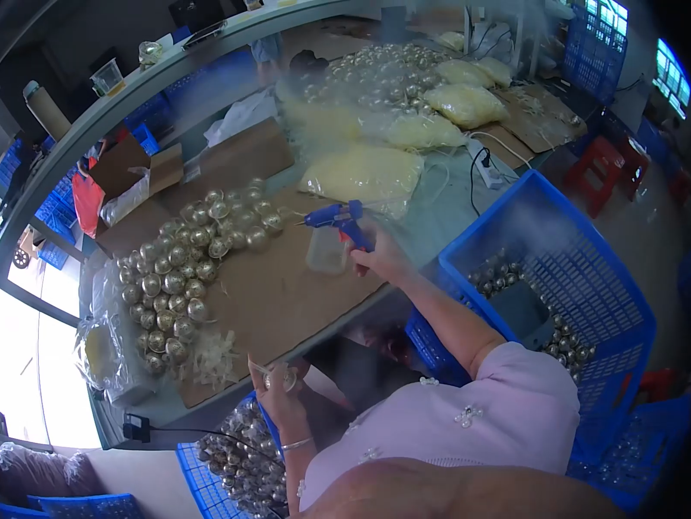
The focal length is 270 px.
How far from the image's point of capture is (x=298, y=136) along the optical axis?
29.83 inches

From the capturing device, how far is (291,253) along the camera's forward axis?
23.53 inches

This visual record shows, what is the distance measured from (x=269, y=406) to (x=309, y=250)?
1.099 ft

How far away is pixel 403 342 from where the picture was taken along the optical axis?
112.1 centimetres

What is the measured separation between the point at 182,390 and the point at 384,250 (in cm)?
53.8

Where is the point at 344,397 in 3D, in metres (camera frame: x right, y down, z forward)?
(0.006, 0.381, 0.664)

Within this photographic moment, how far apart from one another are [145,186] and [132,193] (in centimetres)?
5.7

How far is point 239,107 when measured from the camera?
860mm

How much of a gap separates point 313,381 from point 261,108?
0.98 meters

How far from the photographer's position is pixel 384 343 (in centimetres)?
111.9

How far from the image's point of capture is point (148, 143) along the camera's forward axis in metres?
1.72

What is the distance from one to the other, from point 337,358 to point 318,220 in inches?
15.35

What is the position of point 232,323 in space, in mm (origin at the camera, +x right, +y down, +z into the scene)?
(-250, 144, 547)

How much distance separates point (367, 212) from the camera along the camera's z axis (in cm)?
64.2

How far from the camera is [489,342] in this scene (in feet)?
1.35

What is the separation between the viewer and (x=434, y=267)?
1.843ft

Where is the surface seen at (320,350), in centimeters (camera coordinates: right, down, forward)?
(-6.0, 23.4, 65.6)
